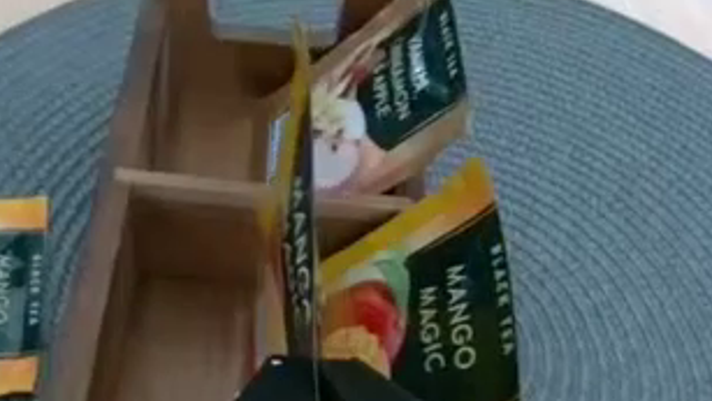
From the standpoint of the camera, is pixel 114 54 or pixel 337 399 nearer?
pixel 337 399

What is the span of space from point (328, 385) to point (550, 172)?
19.3 centimetres

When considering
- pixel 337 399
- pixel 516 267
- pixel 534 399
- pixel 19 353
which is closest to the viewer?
pixel 337 399

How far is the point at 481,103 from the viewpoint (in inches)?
11.34

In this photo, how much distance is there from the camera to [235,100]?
0.25 metres

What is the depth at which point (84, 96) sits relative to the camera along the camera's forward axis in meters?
0.26

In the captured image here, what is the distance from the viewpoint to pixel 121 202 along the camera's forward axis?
0.560 ft

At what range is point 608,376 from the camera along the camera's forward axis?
0.722 feet

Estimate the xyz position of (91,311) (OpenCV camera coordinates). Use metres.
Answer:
(-0.055, 0.023, 0.152)

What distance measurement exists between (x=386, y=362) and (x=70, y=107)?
0.15 m

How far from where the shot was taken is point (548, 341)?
0.22 m

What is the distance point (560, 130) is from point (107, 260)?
0.18 meters

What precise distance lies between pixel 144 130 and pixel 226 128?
2.24 inches

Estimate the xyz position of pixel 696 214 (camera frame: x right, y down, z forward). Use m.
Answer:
(0.111, 0.005, 0.269)

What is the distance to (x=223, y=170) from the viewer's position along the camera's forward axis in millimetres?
240

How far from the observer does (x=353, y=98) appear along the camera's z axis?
8.31 inches

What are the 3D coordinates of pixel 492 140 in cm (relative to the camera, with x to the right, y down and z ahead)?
(4.6, -2.1, 27.6)

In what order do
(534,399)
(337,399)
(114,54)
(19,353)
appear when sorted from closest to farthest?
(337,399)
(19,353)
(534,399)
(114,54)

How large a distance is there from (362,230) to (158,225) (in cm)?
5.1

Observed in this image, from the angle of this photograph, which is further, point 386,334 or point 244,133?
point 244,133

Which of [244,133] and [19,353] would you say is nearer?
[19,353]

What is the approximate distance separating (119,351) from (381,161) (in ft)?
0.26

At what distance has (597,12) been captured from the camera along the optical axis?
0.34 meters
